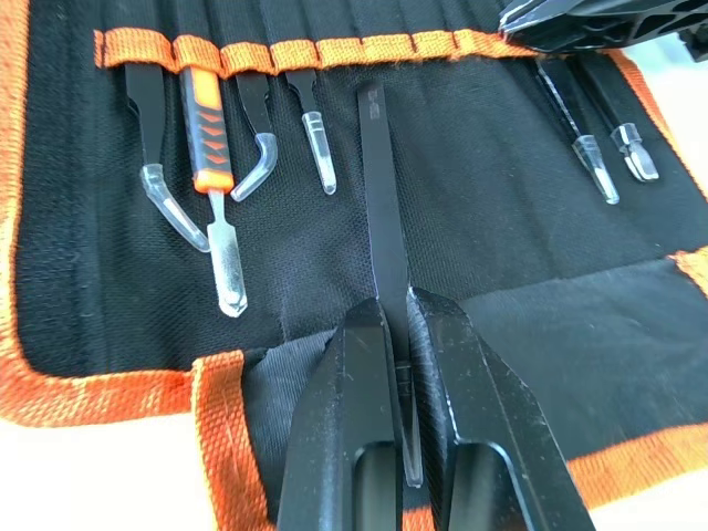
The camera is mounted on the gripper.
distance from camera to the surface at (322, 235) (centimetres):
11.7
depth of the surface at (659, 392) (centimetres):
11.7
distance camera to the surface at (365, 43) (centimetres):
14.2
